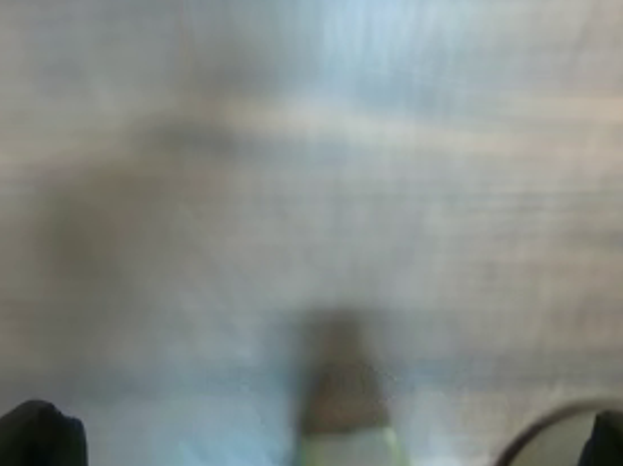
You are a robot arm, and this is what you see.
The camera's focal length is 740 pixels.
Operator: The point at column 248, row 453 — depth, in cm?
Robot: 21.1
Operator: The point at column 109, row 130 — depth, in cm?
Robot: 19.1
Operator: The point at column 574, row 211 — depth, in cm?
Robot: 20.6
